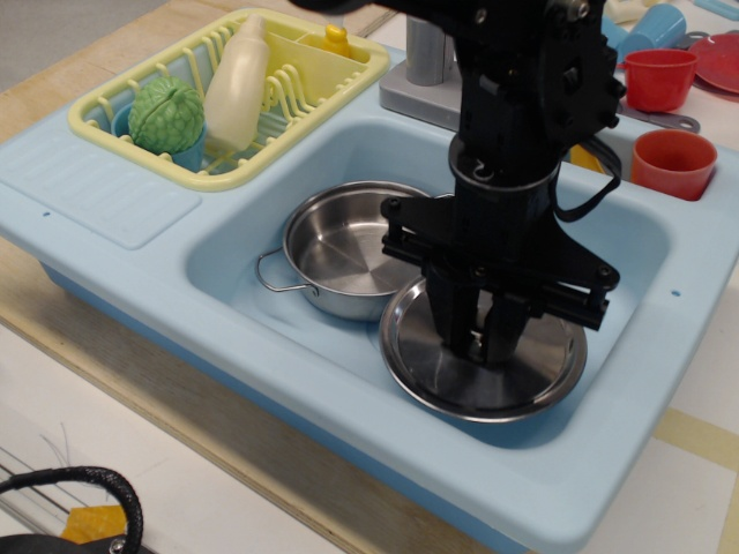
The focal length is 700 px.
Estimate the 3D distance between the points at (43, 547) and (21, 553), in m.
0.008
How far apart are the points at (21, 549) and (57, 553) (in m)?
0.014
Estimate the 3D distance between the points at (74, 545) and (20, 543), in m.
0.022
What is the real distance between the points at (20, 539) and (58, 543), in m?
0.016
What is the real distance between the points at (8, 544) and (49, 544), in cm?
1.6
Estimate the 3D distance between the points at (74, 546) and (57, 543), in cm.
0.7
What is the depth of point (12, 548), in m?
0.269
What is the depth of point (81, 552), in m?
0.267
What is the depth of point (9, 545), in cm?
27.0
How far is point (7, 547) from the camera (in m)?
0.269
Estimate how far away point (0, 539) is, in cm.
27.2
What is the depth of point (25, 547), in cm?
26.9
